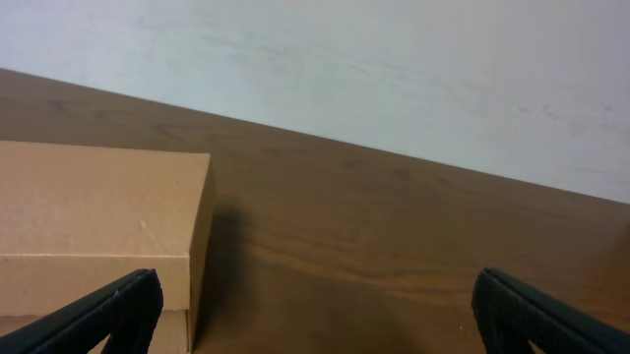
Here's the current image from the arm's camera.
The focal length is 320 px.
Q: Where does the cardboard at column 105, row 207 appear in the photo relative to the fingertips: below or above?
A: above
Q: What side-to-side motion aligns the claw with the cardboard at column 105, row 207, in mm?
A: 135 millimeters to the left
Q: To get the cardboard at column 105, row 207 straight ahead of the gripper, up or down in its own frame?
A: down
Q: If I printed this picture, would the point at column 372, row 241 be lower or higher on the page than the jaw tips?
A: higher
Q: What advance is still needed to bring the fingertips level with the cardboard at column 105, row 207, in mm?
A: 106 millimeters
